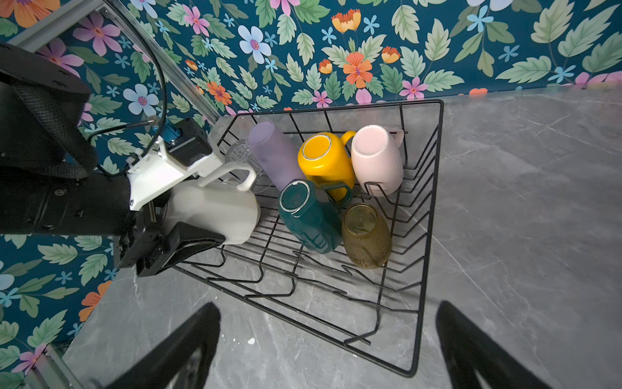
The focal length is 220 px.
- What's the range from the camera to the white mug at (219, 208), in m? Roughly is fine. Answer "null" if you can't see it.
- The distance between the camera and the white mug at (219, 208) comes out to 0.28m.
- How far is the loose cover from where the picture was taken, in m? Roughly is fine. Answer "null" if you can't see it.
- null
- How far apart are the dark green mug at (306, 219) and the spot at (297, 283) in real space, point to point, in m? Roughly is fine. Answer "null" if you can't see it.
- The dark green mug at (306, 219) and the spot at (297, 283) are 0.15m apart.
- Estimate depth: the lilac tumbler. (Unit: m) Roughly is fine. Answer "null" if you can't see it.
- From the lens, the lilac tumbler is about 0.38m away.
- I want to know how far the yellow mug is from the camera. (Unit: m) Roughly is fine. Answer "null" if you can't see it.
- The yellow mug appears at a camera distance of 0.34m.
